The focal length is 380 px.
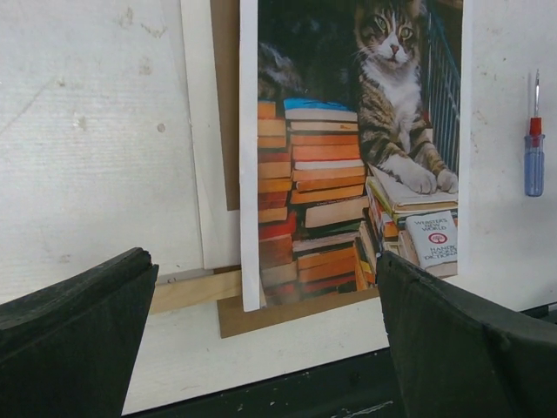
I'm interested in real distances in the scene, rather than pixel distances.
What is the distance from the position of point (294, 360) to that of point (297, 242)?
121 millimetres

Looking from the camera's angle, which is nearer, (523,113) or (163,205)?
(163,205)

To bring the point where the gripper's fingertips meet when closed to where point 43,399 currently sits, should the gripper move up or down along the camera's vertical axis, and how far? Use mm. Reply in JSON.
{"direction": "down", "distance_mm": 22}

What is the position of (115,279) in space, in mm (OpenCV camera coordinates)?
(-49, 21, 112)

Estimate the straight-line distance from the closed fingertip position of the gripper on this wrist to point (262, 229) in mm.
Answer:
195

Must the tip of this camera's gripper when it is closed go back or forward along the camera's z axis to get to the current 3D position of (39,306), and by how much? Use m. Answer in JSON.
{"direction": "back", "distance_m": 0.064}

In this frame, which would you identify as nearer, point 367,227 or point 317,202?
point 317,202

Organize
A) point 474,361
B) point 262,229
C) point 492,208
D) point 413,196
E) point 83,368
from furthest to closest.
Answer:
point 492,208
point 413,196
point 262,229
point 83,368
point 474,361

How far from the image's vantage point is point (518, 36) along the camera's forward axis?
48.1cm

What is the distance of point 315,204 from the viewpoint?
1.209ft

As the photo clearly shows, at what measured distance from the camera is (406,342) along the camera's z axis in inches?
4.52

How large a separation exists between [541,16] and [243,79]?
1.438 feet

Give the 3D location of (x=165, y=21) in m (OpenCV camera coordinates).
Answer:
(-0.091, -0.152, 0.304)

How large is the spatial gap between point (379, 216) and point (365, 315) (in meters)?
0.11

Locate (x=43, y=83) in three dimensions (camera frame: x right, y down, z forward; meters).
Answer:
(-0.171, -0.092, 0.271)

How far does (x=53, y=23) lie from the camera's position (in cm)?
27.1

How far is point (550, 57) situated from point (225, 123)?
0.47m

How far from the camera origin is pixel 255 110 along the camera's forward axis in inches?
13.15

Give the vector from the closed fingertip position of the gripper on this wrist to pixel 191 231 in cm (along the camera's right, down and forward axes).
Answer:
(-6.9, 0.0, 17.6)

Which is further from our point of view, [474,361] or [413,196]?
[413,196]

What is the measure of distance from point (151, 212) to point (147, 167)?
3.7 centimetres

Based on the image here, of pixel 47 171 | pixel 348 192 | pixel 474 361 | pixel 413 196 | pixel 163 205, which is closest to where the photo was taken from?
pixel 474 361

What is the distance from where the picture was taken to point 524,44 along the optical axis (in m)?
0.49

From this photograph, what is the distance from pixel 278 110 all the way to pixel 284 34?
2.69 inches

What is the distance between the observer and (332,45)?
0.36 metres

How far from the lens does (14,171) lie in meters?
0.27

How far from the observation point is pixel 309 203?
0.37 meters
